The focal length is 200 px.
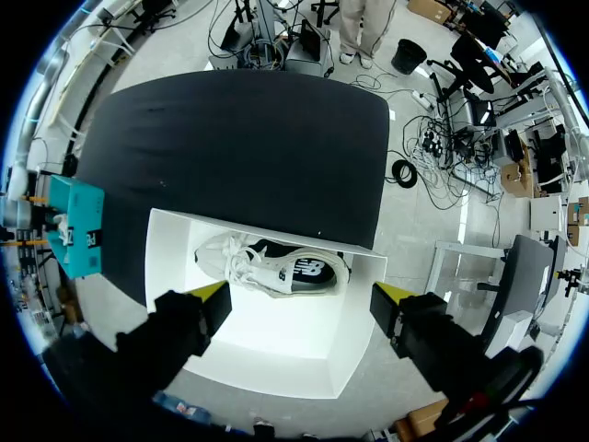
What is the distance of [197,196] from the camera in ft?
1.29

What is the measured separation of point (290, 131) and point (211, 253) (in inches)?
11.88

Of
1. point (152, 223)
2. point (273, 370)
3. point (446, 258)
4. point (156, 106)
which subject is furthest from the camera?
point (446, 258)

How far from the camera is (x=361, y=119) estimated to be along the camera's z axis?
40.0 cm

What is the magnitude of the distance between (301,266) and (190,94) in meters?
0.53

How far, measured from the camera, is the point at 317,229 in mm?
394

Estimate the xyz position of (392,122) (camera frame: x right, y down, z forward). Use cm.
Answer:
(69.0, -69.2, 118.3)

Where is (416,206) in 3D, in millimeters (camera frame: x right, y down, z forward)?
(827, -74, 1181)

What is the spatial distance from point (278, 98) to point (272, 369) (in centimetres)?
63.0

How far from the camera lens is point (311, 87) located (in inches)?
15.79

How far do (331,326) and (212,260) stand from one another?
0.29 m

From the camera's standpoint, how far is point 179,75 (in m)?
0.40

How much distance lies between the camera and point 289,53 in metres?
0.85

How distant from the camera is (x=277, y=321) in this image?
0.38 m

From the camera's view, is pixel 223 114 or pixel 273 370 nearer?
pixel 273 370

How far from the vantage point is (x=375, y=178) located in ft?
1.30

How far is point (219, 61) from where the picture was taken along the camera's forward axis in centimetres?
87.9

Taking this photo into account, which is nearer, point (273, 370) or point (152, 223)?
point (152, 223)

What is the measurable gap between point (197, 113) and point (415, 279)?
1.53 meters

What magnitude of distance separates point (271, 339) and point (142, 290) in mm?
386

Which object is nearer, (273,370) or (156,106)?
(273,370)

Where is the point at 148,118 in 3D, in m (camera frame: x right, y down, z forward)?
(-0.451, -0.298, 0.395)

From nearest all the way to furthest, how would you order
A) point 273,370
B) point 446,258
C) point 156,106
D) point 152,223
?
point 152,223 → point 273,370 → point 156,106 → point 446,258
